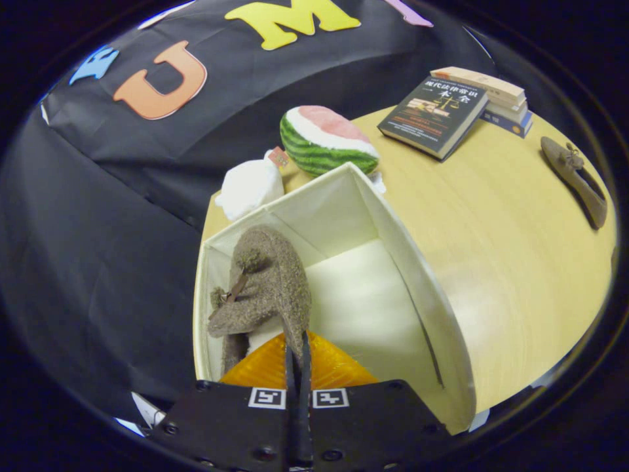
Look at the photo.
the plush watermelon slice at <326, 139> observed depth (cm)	31.2
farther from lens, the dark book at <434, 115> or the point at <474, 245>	dark book at <434, 115>
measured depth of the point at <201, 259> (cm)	21.0
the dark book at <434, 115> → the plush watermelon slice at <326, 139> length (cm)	25.8
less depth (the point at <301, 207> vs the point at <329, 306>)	point at <301, 207>
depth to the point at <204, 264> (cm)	20.9
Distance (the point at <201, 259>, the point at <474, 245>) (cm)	34.8
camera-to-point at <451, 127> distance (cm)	28.7
